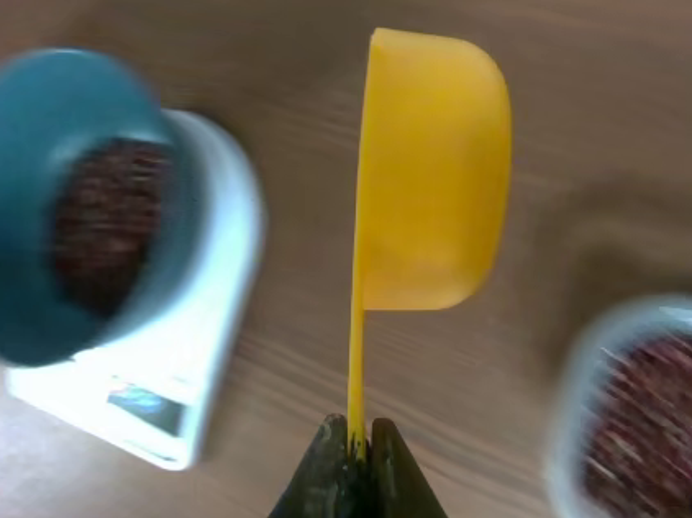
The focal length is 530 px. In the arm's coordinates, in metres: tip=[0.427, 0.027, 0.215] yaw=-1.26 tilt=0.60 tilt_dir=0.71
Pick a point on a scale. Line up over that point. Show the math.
Scale: at (132, 390)
Spot straight below the gripper: (465, 352)
Gap right in the picture ≈ -0.214 m
Gap up in the picture ≈ -0.030 m
Picture right, in the arm's axes = (cos(yaw), sin(yaw)) = (cos(-1.26), sin(-1.26)) = (0.306, -0.952)
Picture up, in the arm's axes = (-sin(yaw), cos(yaw)) = (0.952, 0.306)
Move = gap right × picture right + gap up × picture up = -0.214 × (0.306, -0.952) + (-0.030) × (0.952, 0.306) = (-0.094, 0.195) m
Target = tip + move = (0.427, 0.027) + (-0.094, 0.195) = (0.333, 0.222) m
Distance to move = √((-0.094)² + 0.195²) = 0.216 m
Lined up to begin with (within 0.02 m)? 0.216 ≥ 0.02, so no
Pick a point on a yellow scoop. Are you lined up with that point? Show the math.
Yellow scoop: at (438, 131)
Spot straight below the gripper: (465, 352)
Gap right in the picture ≈ 0.012 m (as if seen from straight overhead; perspective puts the point's pixel left of the landing spot)
Gap up in the picture ≈ 0.059 m
Picture right, in the arm's axes = (cos(yaw), sin(yaw)) = (cos(-1.26), sin(-1.26)) = (0.306, -0.952)
Picture up, in the arm's axes = (-sin(yaw), cos(yaw)) = (0.952, 0.306)
Move = gap right × picture right + gap up × picture up = 0.012 × (0.306, -0.952) + 0.059 × (0.952, 0.306) = (0.060, 0.007) m
Target = tip + move = (0.427, 0.027) + (0.060, 0.007) = (0.487, 0.034) m
Distance to move = √(0.060² + 0.007²) = 0.060 m
Lined up (within 0.02 m)? 0.060 ≥ 0.02, so no
